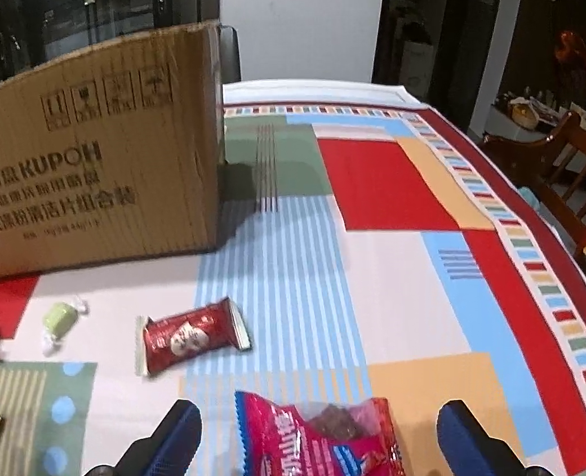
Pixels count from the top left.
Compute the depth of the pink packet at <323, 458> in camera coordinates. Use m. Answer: 0.113 meters
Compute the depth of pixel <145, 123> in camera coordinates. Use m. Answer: 0.178 meters
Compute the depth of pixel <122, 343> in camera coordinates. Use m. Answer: 0.187 meters
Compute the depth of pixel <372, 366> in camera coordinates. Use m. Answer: 0.177 meters
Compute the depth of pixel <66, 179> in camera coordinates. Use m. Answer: 0.188 meters
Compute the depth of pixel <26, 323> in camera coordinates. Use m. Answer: 0.197 meters
